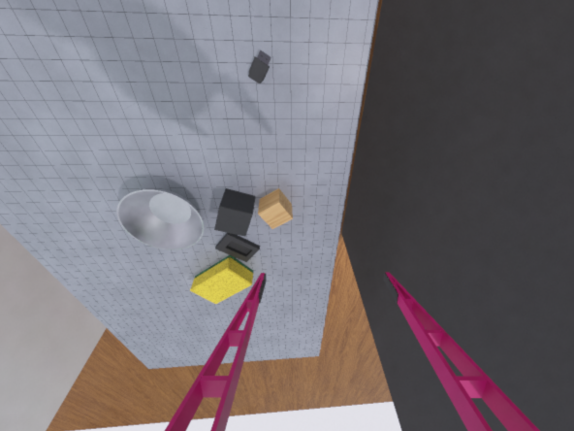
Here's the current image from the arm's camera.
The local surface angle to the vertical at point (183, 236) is 39 deg.
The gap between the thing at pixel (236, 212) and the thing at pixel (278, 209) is 0.008 m.
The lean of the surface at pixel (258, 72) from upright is 89 deg.
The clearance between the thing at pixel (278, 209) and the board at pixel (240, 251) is 0.081 m.
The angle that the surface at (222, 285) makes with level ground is 0 deg.
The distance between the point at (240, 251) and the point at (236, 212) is 0.146 m.
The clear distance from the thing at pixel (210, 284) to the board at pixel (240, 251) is 0.007 m.
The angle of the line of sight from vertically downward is 39 deg.
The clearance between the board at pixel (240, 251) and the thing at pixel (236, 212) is 0.042 m.
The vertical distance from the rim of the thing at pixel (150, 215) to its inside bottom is 0.034 m.
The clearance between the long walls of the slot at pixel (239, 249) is 0.024 m.
